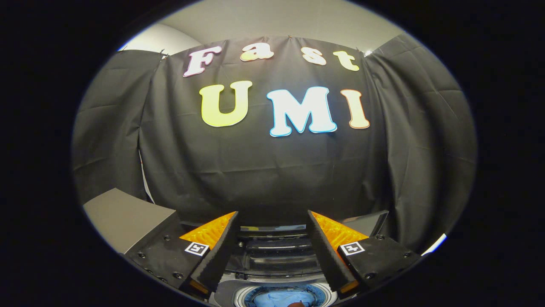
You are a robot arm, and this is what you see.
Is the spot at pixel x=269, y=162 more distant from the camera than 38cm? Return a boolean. True
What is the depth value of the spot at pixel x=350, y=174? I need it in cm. 71.9cm
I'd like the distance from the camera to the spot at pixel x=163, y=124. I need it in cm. 61.3cm
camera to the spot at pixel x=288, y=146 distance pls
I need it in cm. 69.1cm
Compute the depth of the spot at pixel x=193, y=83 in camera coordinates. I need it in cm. 63.8cm
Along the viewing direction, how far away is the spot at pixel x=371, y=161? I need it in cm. 72.9cm
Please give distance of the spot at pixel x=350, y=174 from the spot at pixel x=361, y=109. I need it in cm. 46.2cm
